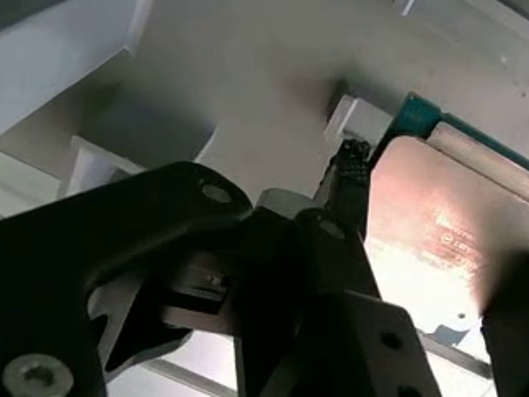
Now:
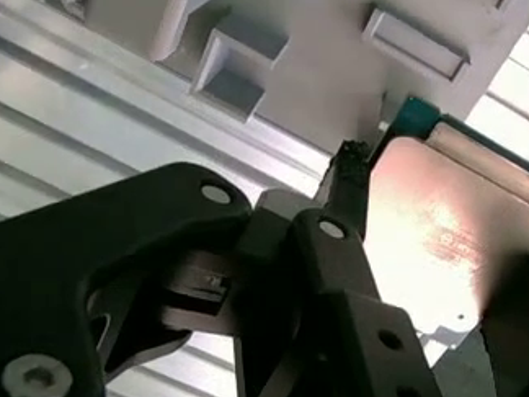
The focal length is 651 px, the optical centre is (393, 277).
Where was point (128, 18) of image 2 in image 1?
out of view
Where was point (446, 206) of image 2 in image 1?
moved
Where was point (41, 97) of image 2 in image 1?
out of view
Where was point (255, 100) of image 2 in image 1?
hidden
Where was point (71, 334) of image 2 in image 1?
on the gripper
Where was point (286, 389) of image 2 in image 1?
on the gripper
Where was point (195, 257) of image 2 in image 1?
on the gripper
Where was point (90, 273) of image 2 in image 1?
on the gripper
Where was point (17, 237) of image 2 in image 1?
on the gripper
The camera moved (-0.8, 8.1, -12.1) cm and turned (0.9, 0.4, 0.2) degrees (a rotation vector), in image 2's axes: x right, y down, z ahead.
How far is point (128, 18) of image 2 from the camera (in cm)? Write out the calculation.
In image 1: out of view, so can't triangulate
Depth by eye ≈ 21.3 cm
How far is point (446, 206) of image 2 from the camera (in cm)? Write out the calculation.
In image 1: it moved, so can't triangulate
Depth by eye ≈ 14.2 cm
